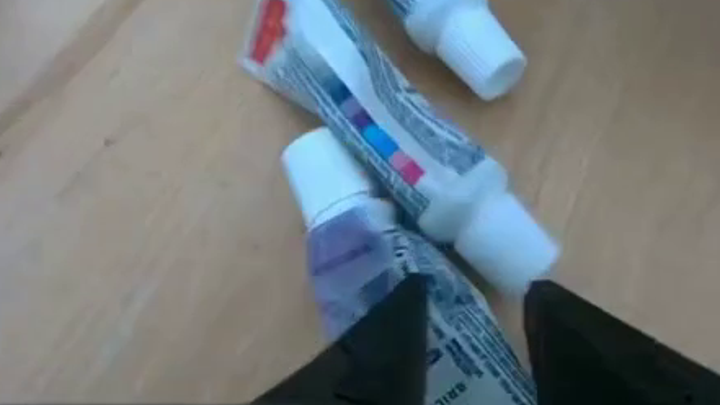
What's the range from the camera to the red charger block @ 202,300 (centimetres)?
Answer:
I don't see the red charger block anywhere in the frame.
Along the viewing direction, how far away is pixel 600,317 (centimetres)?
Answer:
8.1 centimetres or so.
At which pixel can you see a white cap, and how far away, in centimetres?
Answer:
325,162, 10.2 centimetres
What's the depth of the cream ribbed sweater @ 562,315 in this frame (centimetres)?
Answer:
I can't spot any cream ribbed sweater.
